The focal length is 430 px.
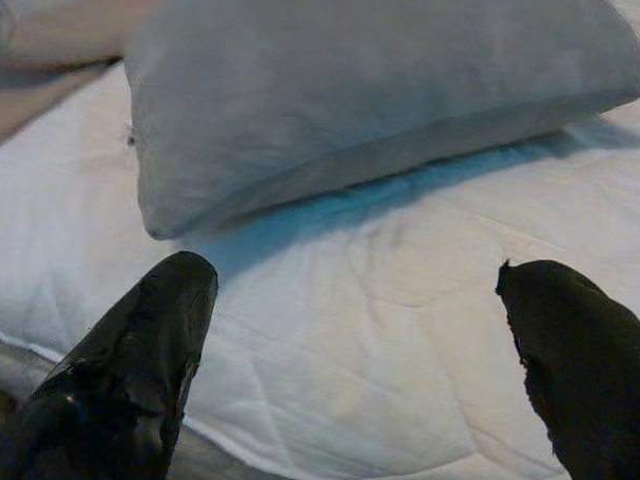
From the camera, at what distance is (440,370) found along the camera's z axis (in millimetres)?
273

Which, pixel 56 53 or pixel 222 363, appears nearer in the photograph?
pixel 222 363

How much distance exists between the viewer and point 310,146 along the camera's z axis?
10.95 inches

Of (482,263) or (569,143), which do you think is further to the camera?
(569,143)

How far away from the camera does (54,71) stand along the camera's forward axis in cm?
49.8

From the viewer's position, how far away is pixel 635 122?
0.39 m

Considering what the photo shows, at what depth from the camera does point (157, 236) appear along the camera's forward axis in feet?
0.92

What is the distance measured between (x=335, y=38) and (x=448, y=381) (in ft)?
0.77

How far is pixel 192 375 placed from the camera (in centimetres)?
8.7

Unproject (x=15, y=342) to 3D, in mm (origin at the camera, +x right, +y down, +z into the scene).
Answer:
(-253, 85, 363)

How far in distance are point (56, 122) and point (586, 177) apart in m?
0.52

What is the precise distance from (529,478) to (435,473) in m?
0.05

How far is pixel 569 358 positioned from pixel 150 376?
71 millimetres

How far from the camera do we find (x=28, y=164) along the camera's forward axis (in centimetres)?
42.4

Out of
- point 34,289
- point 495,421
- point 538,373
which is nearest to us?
point 538,373

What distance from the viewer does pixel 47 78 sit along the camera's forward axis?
493 mm

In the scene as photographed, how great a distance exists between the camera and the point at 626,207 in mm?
326

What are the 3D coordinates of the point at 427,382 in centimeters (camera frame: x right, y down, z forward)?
(6.8, 9.1, 27.3)

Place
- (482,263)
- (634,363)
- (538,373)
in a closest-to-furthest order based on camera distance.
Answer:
(634,363), (538,373), (482,263)

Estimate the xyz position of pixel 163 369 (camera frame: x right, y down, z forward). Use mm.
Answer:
(-25, 21, 71)

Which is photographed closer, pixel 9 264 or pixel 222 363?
pixel 222 363

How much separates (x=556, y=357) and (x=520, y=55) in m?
0.30

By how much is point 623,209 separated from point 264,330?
28.7 cm
